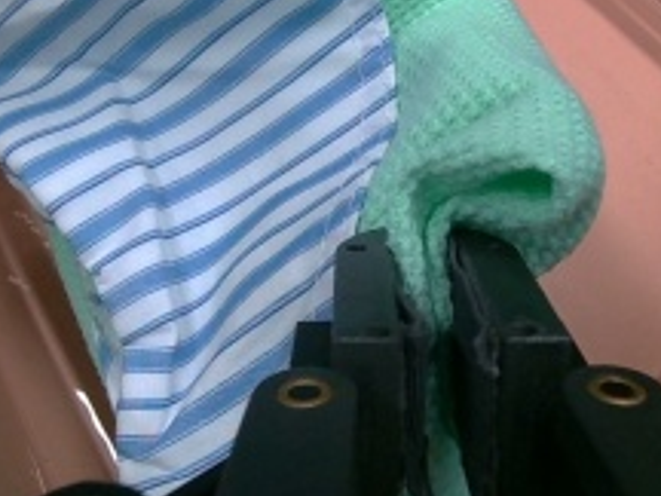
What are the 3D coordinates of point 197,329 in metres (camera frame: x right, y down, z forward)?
(-0.022, 0.014, 0.114)

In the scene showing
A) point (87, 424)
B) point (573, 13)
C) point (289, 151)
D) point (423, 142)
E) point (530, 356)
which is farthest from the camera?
point (573, 13)

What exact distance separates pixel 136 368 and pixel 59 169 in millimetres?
39

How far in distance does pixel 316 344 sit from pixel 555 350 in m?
0.028

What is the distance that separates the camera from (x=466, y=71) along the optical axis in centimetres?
9.4

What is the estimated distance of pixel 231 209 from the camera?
0.123 metres

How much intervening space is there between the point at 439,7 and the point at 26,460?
15.1cm

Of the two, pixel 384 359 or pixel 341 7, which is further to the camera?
pixel 341 7

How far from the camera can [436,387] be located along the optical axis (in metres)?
0.089

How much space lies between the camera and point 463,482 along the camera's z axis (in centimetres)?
8.9

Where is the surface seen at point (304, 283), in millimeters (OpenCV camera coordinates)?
(-4, 6, 108)

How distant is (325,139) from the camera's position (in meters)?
0.116

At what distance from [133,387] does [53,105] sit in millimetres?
57

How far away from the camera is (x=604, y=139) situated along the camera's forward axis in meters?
0.213

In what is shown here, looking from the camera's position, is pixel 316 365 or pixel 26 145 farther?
pixel 26 145

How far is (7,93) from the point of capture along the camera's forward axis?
13.0 centimetres

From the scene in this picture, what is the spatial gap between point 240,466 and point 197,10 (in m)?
0.090

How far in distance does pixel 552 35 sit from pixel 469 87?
162 mm

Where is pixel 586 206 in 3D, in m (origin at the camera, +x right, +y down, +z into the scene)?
(0.036, -0.006, 0.091)

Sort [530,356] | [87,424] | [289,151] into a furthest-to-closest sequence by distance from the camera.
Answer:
[87,424] → [289,151] → [530,356]

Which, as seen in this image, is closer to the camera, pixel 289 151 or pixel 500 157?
pixel 500 157

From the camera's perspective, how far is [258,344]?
10.9 centimetres

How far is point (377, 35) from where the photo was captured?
110mm
